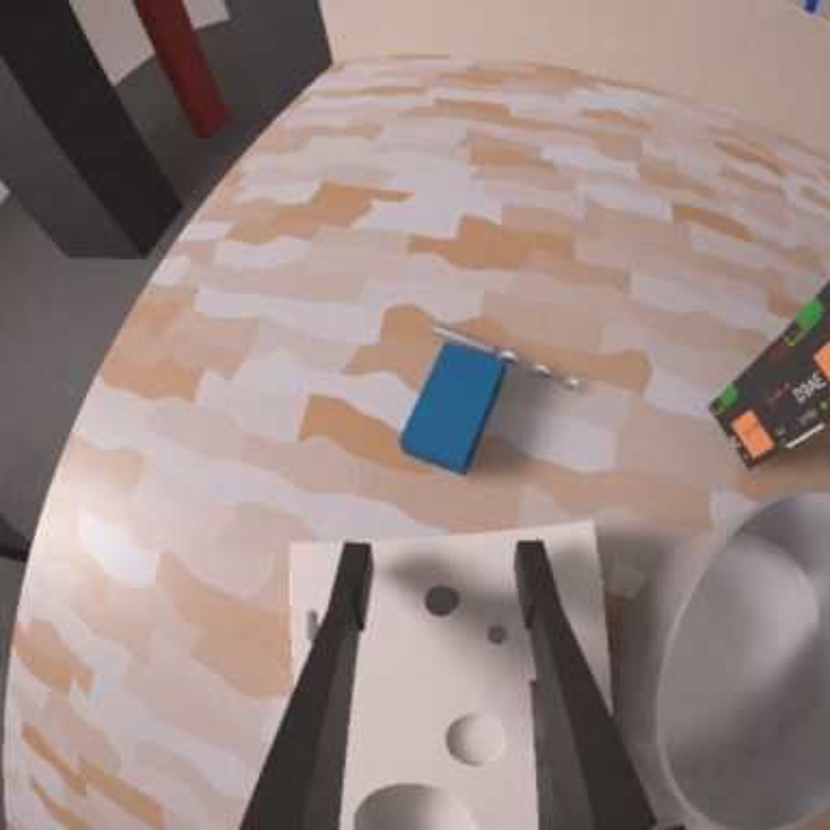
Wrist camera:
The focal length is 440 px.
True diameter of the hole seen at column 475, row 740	2.3cm
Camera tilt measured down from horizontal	66 deg
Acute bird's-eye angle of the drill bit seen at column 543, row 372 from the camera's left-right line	28 deg
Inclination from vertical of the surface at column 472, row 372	90 deg
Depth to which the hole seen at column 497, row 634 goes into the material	0.7cm
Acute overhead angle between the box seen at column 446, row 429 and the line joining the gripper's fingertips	67 deg
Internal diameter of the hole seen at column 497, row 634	0.8cm
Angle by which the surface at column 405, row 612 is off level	0 deg
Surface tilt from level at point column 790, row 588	0 deg
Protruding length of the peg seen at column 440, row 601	3.4cm
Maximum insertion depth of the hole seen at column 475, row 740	0.4cm
